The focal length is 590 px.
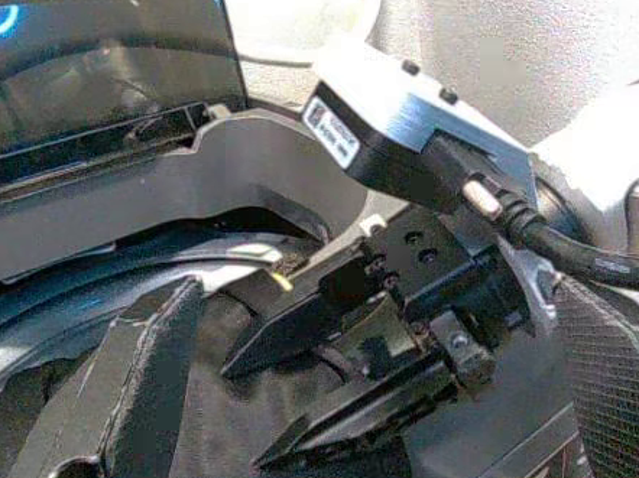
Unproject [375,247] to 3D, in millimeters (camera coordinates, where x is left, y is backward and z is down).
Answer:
(-21, -225, 3)

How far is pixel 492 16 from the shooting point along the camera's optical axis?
71.6 centimetres

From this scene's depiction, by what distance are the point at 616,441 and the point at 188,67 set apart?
505mm

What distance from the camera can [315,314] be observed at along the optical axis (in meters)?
0.236

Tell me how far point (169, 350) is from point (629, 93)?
19.2 cm

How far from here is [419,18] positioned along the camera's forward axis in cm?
81.0

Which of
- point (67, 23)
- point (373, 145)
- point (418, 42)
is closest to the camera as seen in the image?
point (373, 145)

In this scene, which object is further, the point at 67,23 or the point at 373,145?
the point at 67,23

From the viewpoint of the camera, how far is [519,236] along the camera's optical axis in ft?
0.462

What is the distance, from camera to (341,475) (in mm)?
203

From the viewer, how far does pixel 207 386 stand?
0.223m

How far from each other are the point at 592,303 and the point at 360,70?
92 mm

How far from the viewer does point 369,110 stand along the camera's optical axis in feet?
0.505

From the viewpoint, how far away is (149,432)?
0.080 metres

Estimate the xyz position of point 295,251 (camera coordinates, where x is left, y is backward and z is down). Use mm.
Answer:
(21, -515, 11)

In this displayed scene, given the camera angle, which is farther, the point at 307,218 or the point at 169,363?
the point at 307,218

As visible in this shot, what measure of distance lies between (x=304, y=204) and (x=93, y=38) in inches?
8.96

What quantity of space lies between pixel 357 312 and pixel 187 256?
0.354m

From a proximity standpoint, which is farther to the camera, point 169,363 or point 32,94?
point 32,94

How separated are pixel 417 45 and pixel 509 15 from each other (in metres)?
0.159

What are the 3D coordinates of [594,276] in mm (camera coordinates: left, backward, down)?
(-55, -120, 7)

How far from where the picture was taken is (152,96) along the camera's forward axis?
1.706ft

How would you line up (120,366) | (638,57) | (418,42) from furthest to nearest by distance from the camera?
(418,42) > (638,57) > (120,366)
